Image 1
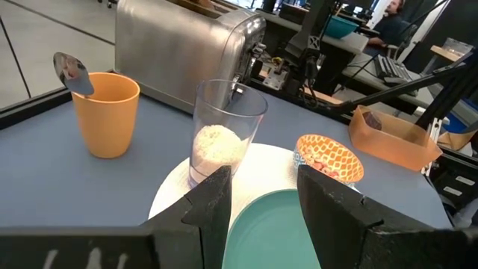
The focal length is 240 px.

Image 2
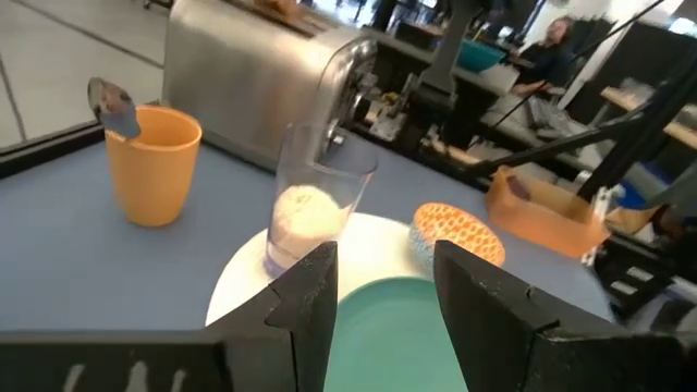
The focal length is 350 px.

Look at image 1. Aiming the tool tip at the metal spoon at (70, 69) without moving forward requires eighteen centimetres to the left and four centimetres up.
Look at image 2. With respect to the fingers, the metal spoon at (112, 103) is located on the left.
